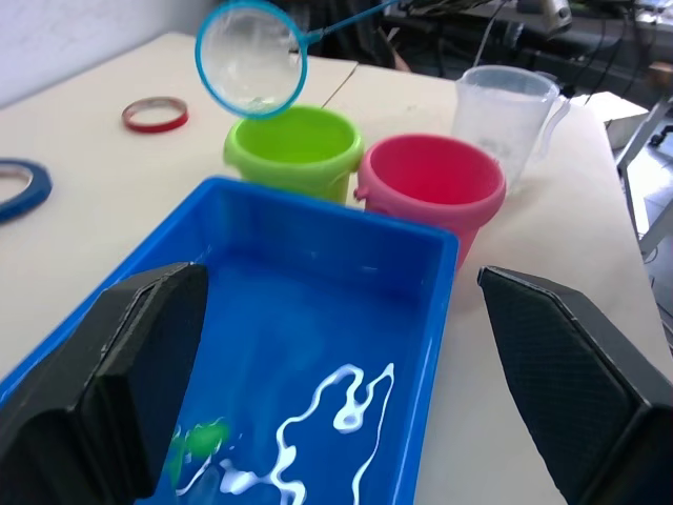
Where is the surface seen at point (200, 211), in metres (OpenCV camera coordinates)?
(-0.101, -0.032, 0.311)

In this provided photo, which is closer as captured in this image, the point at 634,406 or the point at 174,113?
the point at 634,406

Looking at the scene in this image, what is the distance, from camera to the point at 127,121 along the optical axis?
1.801ft

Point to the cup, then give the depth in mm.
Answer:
[503, 112], 377 mm

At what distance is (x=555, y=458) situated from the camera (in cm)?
7.0

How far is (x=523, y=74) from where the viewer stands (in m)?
0.419

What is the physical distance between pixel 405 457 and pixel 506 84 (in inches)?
15.38

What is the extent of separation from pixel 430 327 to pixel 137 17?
0.838 metres

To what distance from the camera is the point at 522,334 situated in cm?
8.0

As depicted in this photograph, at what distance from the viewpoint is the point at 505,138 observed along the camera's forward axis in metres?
0.394

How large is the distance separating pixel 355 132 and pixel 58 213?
1.022 feet

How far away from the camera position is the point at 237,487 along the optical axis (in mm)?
218

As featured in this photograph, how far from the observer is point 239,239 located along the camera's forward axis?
344 mm

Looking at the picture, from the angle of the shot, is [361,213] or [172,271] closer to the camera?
[172,271]

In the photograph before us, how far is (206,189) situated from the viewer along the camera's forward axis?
1.025 ft

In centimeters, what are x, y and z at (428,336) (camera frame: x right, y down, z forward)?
(5.1, 4.5, 22.4)

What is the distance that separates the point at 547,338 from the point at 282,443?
20.0 cm

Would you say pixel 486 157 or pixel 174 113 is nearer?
pixel 486 157
